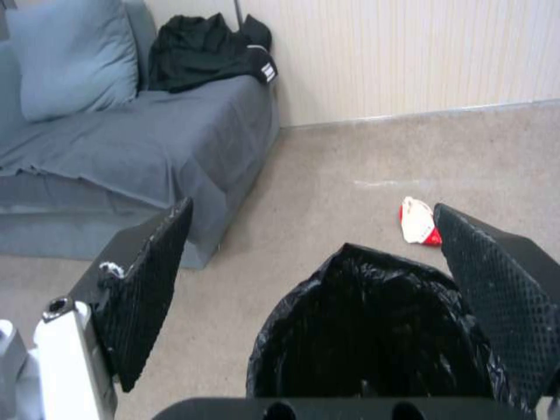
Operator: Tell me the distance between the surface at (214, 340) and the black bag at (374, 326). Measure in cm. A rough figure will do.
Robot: 41 centimetres.
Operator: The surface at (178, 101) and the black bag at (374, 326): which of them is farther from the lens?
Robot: The surface at (178, 101).
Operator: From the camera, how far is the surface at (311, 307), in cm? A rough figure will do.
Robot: 37 centimetres.
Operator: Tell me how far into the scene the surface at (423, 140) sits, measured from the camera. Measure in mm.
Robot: 1055 millimetres.
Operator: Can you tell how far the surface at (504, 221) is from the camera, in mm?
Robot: 716 millimetres.
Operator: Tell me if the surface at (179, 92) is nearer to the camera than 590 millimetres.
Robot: Nope.
